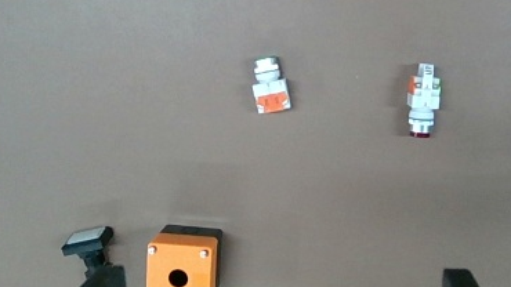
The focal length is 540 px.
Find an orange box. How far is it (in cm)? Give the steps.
Location: (182, 253)
Edge pixels: (146, 265), (218, 271)
Size in pixels = sqrt((218 - 146)^2 + (271 - 265)^2) = 72 px
True size ≈ 7.9 cm
Depth = focal length * true size / size in pixels = 540 * 7.9 / 72 = 59.2 cm
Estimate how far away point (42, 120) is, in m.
0.639
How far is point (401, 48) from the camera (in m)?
0.627
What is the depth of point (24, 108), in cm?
63.8
